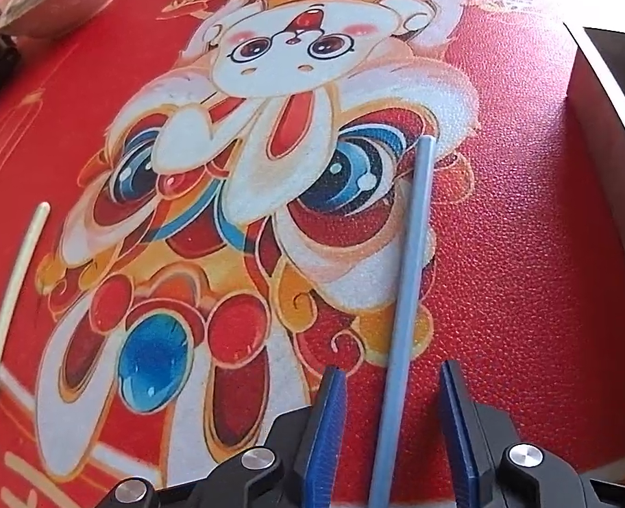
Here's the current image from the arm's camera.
[INFO] farther one between the surface at (271, 381) and the surface at (95, 90): the surface at (95, 90)
[INFO] the surface at (326, 121) depth estimate: 191 millimeters
[INFO] range to the surface at (365, 3): 251 millimeters
[INFO] z offset the surface at (42, 415) from the surface at (411, 369): 24 millimeters
[INFO] distance between the surface at (271, 381) and the surface at (42, 415): 112 millimeters
[INFO] the surface at (391, 397) camera range: 121 millimeters
[INFO] d(the surface at (326, 121), the surface at (411, 369)): 121 millimeters
